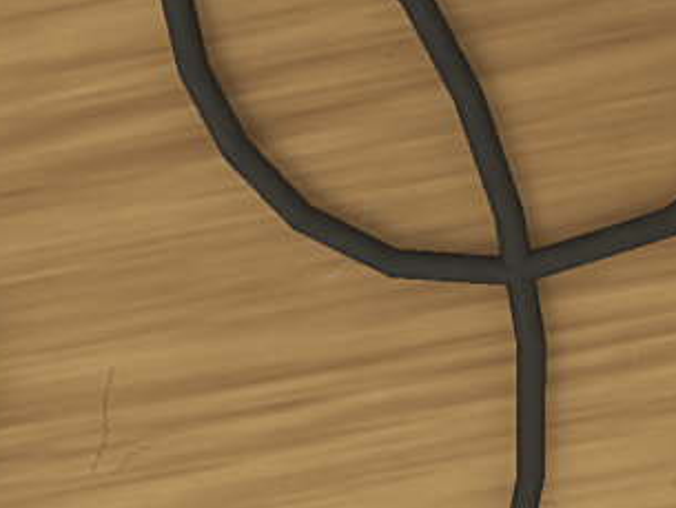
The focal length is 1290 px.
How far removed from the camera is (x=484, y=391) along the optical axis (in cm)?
23.1

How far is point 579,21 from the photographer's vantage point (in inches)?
8.25

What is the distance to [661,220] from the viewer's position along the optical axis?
213 mm

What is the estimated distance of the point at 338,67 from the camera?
0.216 m

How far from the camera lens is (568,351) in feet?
0.745

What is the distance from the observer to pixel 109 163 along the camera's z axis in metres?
0.226

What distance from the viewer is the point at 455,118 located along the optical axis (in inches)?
8.53
